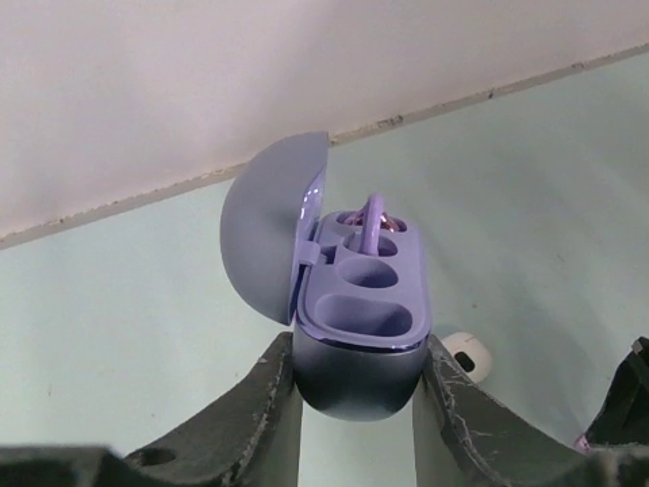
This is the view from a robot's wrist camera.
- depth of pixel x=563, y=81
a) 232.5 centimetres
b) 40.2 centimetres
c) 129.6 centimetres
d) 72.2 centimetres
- d
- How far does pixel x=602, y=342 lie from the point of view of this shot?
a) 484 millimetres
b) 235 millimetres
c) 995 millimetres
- a
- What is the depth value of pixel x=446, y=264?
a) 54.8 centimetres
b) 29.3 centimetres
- a
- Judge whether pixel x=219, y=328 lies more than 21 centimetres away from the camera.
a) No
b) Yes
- b
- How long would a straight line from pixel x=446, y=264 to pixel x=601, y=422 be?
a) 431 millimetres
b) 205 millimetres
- b
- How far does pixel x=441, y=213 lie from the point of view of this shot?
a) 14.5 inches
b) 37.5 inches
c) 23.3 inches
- c
